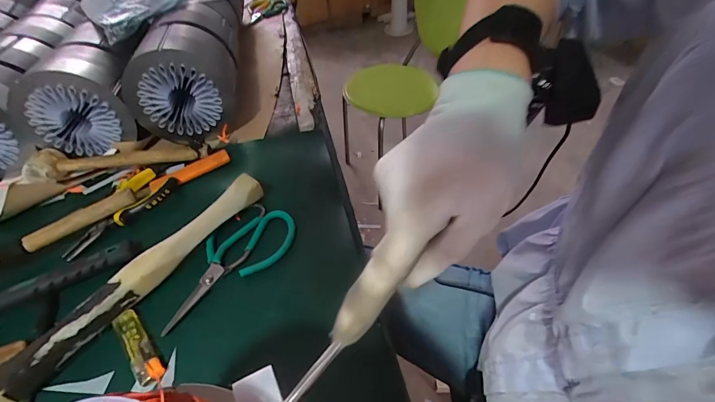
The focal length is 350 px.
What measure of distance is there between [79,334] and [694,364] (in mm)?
480

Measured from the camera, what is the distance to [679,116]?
19.6 cm

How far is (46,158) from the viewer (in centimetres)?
52.4

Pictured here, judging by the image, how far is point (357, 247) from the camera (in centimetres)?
43.5

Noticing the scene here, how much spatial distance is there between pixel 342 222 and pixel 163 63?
345 millimetres

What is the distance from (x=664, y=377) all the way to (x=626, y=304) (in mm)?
39

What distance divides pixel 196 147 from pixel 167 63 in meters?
0.12

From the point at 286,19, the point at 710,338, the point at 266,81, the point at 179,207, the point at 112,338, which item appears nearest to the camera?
the point at 710,338

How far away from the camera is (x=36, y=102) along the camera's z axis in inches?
19.59

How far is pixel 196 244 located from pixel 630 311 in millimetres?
411

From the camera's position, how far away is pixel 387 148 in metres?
2.03

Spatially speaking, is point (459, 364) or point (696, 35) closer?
point (696, 35)

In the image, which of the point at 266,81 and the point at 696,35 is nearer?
the point at 696,35

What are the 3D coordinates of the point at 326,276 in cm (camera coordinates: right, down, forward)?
(-3.6, 8.7, 39.9)

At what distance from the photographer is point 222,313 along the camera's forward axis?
1.222 ft

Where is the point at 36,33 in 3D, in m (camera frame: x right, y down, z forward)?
(-0.624, -0.326, 0.674)

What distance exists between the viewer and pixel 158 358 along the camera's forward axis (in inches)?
13.38

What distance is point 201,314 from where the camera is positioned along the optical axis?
0.37 meters

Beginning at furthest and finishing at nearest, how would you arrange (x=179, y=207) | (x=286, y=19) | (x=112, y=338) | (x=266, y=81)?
(x=286, y=19) > (x=266, y=81) > (x=179, y=207) > (x=112, y=338)

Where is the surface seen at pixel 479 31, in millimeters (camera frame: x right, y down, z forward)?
(87, -120, 245)

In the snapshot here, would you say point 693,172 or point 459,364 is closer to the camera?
point 693,172

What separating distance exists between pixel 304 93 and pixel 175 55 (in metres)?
0.26

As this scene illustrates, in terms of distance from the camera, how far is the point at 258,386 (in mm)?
183
